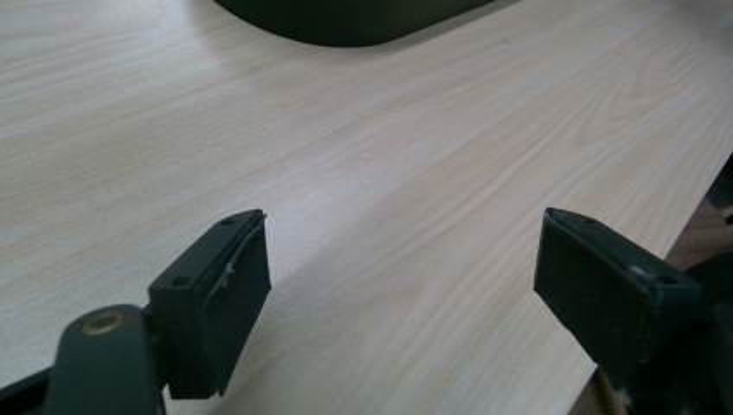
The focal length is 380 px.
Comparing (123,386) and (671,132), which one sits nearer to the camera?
(123,386)

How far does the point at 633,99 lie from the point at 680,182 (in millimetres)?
65

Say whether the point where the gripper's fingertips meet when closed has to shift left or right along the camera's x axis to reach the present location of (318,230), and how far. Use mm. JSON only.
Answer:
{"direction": "left", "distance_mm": 28}

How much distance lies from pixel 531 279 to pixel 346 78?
0.127 meters

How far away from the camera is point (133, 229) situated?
0.414ft

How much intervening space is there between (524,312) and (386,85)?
12.5cm

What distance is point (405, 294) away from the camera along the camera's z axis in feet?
0.469

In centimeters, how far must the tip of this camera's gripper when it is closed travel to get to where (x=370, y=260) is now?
3.6

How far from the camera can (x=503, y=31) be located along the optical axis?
0.245 meters

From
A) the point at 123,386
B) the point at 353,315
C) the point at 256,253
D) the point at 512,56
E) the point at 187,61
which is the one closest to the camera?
the point at 123,386

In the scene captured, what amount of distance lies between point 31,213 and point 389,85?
0.154 meters

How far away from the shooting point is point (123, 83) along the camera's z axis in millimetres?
149

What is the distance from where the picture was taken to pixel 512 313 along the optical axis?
0.152 meters

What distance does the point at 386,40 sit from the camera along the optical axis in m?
0.205

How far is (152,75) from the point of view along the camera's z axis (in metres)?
0.155

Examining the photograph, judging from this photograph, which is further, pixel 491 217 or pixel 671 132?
pixel 671 132

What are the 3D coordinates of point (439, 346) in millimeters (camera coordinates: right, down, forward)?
(27, 51, 138)

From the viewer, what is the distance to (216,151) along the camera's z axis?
0.485 ft

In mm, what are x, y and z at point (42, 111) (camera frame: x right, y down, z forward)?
(-118, -35, 135)

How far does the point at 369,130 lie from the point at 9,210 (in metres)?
0.133

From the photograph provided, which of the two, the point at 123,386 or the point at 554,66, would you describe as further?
the point at 554,66

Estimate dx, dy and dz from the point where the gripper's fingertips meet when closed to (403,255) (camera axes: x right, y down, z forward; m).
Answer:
(0.005, 0.011, 0.037)

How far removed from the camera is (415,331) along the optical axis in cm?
13.8

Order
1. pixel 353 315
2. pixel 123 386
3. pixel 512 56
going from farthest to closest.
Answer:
pixel 512 56, pixel 353 315, pixel 123 386

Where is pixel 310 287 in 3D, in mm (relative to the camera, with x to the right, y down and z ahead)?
(-20, 29, 134)

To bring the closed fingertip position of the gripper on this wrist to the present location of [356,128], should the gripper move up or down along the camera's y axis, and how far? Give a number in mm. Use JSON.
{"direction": "up", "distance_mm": 44}

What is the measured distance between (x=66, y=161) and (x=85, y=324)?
0.097m
